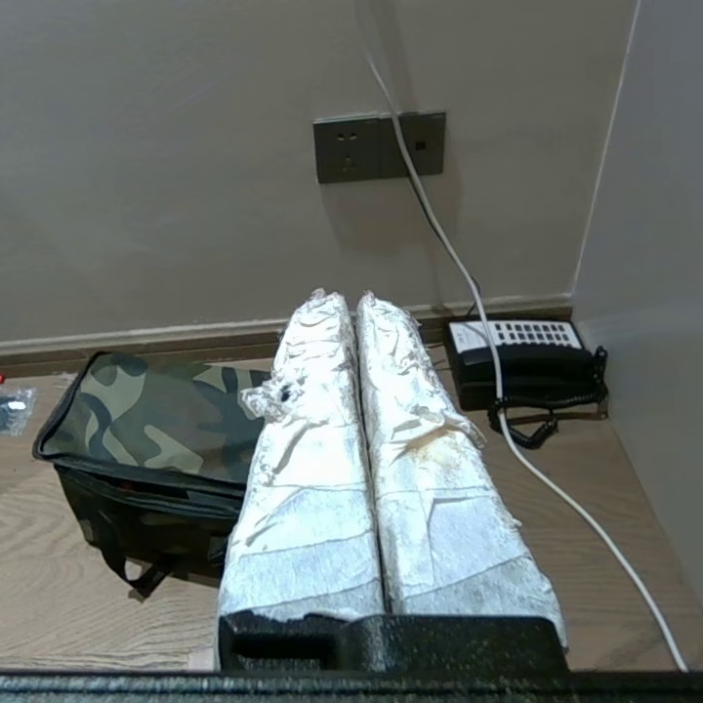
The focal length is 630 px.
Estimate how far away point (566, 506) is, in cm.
83.5
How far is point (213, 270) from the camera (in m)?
0.993
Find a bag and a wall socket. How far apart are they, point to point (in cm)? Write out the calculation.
Bag: at (144, 440), depth ~ 76.8 cm
Wall socket: at (353, 140), depth ~ 84.3 cm
Gap across the image ~ 47.0 cm
Depth gap = 84.3 - 76.8 = 7.5 cm
Distance = sqrt(gap across the image**2 + depth gap**2) = sqrt(47.0**2 + 7.5**2) = 47.6 cm
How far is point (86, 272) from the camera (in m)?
0.993
